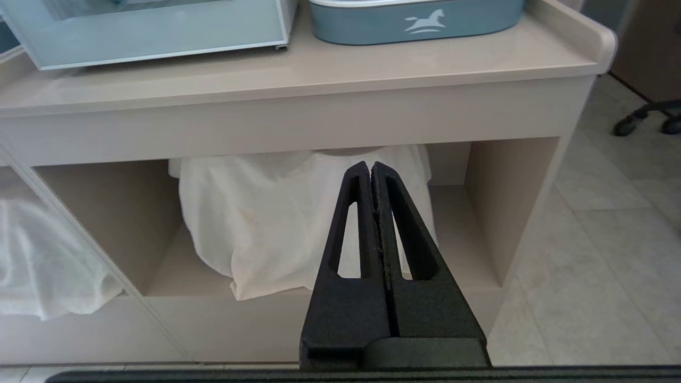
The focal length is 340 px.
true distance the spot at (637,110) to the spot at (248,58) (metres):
1.976
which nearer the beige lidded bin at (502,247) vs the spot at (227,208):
not found
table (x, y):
(298,72)
